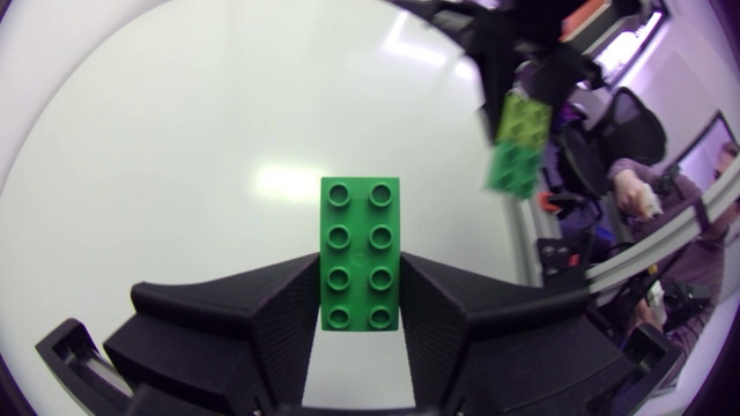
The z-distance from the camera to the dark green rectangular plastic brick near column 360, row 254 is 98 millimeters.
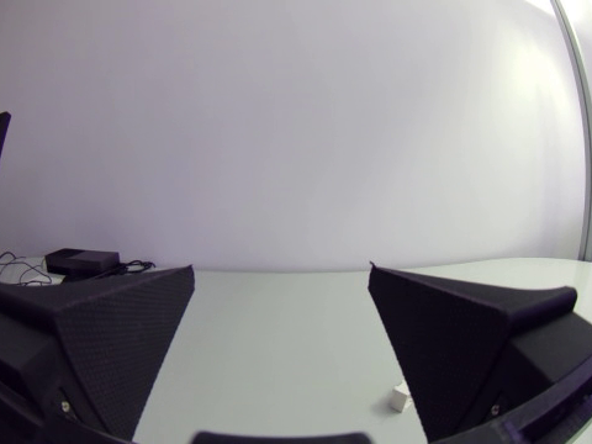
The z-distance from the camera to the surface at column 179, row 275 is 93 millimeters.
